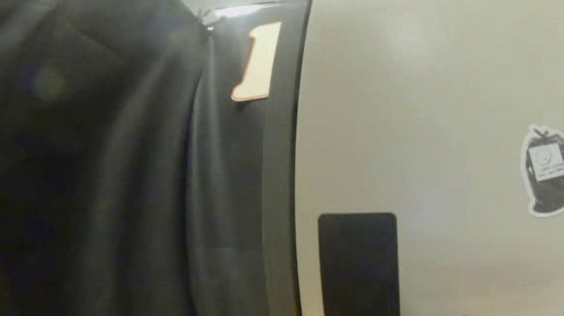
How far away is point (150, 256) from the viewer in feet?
2.295

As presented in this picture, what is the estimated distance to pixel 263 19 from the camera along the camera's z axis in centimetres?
95.0

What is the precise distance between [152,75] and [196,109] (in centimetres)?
18.7

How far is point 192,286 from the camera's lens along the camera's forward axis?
77.2 centimetres

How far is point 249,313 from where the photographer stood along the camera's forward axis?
2.282ft

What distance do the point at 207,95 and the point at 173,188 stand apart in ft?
0.979

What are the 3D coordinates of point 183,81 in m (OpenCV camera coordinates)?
(-0.297, -0.244, 0.863)

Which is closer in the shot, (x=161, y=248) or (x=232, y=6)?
(x=161, y=248)

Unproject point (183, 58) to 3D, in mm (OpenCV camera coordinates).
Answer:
(-309, -322, 858)

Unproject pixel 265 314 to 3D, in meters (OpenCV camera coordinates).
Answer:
(-0.070, 0.414, 0.686)

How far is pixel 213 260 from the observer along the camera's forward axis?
0.750 metres

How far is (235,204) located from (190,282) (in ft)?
0.915

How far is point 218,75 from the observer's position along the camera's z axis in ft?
2.947

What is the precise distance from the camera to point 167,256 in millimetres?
750

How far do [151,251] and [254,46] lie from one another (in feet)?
2.176

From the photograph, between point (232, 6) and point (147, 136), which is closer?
point (147, 136)

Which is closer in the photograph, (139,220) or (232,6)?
(139,220)

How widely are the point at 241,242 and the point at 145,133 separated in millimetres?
380

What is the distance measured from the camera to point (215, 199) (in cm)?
78.5

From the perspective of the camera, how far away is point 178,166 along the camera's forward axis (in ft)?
2.743

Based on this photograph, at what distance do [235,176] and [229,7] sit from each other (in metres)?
0.692
